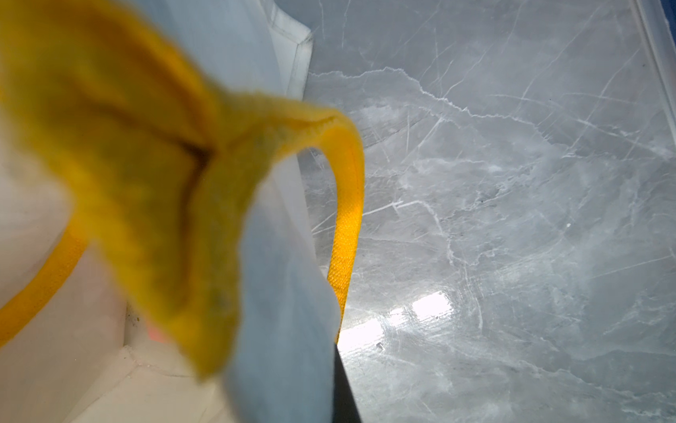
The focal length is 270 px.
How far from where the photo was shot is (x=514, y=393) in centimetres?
25.5

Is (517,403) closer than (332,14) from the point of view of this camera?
No

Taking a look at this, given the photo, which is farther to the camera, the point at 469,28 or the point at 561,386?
the point at 561,386

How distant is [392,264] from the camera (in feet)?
0.80

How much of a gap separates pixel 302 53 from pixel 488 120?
0.543 feet

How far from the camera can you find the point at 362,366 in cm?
25.3

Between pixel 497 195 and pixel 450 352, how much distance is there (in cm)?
13.6

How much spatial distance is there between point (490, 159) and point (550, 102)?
0.206ft

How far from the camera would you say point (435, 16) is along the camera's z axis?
0.731 ft

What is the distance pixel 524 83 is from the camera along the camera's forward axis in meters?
0.23

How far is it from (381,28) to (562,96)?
15.7 cm

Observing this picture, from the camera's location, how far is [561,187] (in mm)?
237

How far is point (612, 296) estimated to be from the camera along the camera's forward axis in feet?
0.81

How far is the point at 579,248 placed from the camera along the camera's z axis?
0.24 m

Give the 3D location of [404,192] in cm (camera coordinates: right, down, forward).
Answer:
(5.7, -1.6, 23.7)

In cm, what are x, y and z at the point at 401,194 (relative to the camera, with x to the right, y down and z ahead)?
(5.4, -1.4, 23.7)
